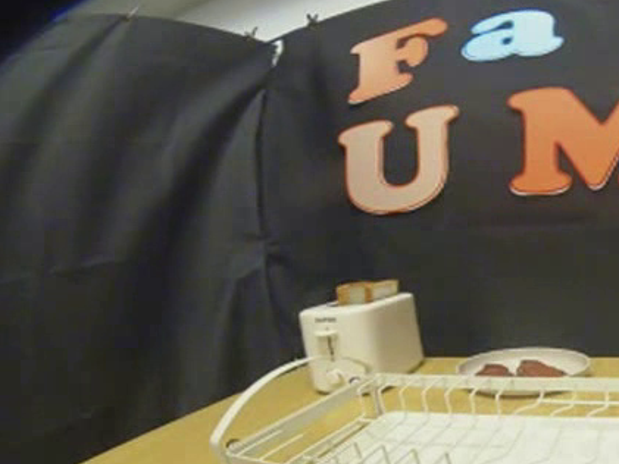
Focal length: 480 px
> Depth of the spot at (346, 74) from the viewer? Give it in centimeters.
112.0
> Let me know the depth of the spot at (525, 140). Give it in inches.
32.5
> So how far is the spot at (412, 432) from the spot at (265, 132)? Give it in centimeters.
99.1
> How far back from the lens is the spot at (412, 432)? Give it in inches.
19.6
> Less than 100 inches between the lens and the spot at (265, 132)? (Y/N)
Y.
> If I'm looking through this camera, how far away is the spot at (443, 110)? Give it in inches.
37.1
